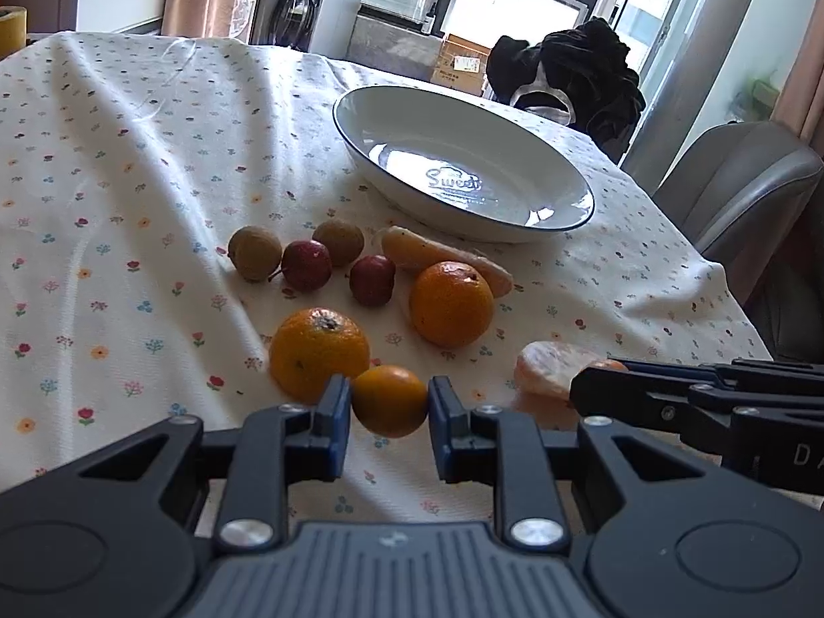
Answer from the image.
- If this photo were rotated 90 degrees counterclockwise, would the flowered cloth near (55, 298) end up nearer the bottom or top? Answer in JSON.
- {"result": "bottom"}
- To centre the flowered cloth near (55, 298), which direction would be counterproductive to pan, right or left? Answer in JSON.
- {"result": "right"}
